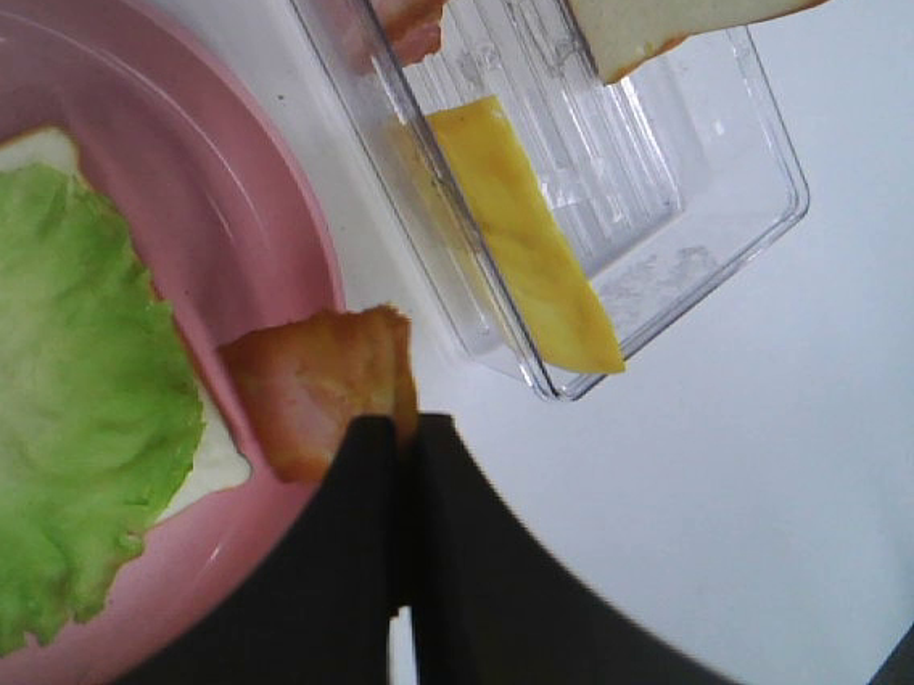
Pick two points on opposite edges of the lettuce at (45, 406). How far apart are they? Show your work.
Real size ≈ 11.5 cm
Endpoints: (45, 164), (45, 642)
Size in pixels = 642 - 164 = 478 px
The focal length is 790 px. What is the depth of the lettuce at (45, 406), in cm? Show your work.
Distance = focal length · real size / size in pixels = 790 · 11.5 / 478 = 19.0 cm
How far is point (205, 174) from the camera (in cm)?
23.0
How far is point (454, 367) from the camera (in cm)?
28.3
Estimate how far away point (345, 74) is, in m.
0.253
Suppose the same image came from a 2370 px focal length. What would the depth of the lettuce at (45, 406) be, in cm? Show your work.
Distance = focal length · real size / size in pixels = 2370 · 11.5 / 478 = 57.0 cm
